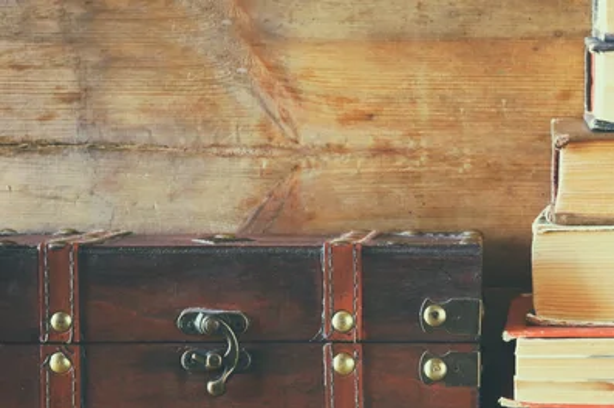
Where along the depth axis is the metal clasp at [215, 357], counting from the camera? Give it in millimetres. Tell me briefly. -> The metal clasp at [215, 357] appears at a camera distance of 750 millimeters.
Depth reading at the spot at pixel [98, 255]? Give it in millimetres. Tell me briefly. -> The spot at pixel [98, 255] sits 756 millimeters from the camera.
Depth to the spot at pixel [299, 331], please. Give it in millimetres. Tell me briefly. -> The spot at pixel [299, 331] appears at a camera distance of 759 millimeters.
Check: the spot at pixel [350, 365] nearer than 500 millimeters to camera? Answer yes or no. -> No.
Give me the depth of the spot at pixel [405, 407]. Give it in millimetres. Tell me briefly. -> The spot at pixel [405, 407] has a depth from the camera of 764 millimeters.
